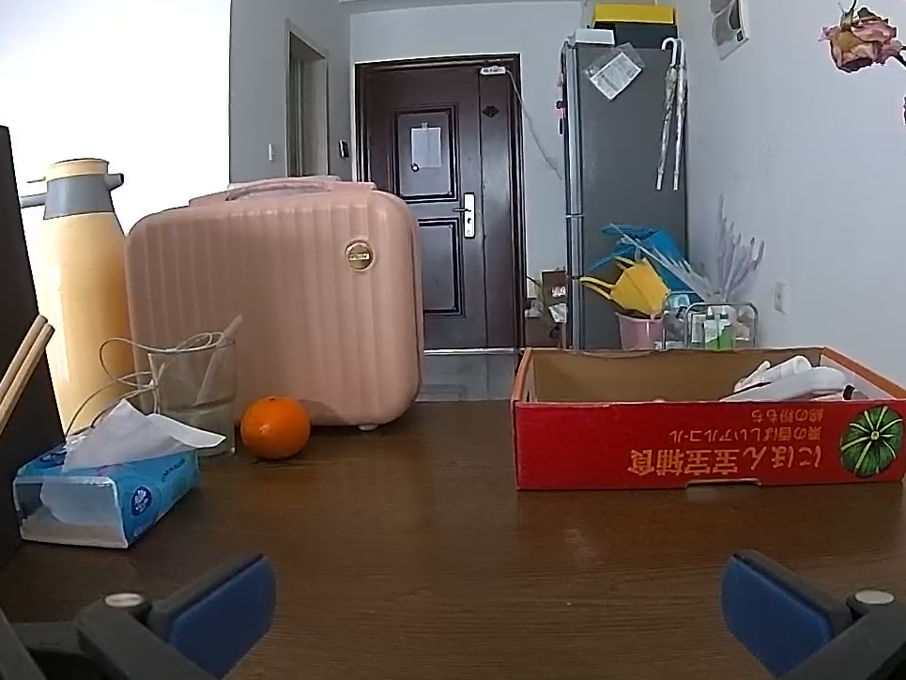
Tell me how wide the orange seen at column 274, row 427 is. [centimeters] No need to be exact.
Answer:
7 centimeters
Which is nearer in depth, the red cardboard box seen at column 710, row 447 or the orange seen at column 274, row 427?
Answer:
the red cardboard box
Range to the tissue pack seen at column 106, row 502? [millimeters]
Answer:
411 millimeters
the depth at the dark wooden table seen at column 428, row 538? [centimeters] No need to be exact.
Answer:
45 centimeters
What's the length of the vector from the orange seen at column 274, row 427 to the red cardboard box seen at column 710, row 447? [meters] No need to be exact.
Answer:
0.36 meters
